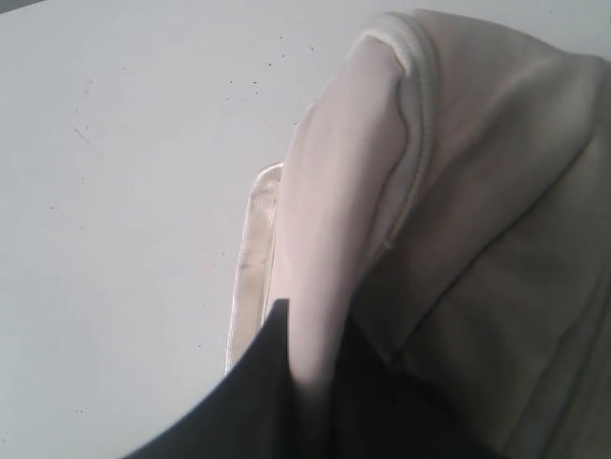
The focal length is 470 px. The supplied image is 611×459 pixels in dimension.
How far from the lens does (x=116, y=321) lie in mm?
330

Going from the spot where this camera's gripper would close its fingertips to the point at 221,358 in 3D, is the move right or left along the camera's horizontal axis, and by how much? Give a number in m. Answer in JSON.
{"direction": "left", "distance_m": 0.055}

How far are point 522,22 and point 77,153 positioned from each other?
0.358 m

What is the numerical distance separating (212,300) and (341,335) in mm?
238

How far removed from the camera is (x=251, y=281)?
317 mm

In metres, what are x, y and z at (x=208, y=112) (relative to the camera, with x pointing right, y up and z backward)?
(-0.076, 0.077, -0.377)

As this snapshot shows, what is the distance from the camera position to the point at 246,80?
379 millimetres

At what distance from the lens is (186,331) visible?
317 mm

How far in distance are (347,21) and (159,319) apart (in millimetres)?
268

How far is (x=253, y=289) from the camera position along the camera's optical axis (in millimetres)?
315

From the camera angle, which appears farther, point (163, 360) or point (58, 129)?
point (58, 129)

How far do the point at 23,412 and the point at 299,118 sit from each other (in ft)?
0.917

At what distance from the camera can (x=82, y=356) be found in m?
0.326

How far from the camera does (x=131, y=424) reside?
30.3 centimetres

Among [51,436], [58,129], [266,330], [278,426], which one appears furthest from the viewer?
[58,129]

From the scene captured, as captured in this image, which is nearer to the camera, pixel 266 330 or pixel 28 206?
pixel 266 330

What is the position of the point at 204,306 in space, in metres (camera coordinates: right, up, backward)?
(-0.067, -0.067, -0.320)

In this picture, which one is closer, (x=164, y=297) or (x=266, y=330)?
(x=266, y=330)

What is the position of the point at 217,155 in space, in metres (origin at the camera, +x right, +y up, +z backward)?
(-0.067, 0.041, -0.361)

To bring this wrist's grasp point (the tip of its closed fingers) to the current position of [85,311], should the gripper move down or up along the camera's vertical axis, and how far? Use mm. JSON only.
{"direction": "down", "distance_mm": 41}

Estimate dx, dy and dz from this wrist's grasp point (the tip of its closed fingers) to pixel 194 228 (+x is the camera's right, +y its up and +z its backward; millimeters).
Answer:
(-82, 18, -223)

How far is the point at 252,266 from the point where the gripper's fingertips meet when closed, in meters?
0.205

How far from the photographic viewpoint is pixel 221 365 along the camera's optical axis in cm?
30.3

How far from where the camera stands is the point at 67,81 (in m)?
0.422

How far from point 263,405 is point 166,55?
1.279ft

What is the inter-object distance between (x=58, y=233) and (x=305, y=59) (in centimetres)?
23.4

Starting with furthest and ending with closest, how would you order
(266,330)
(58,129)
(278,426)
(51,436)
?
(58,129), (51,436), (266,330), (278,426)
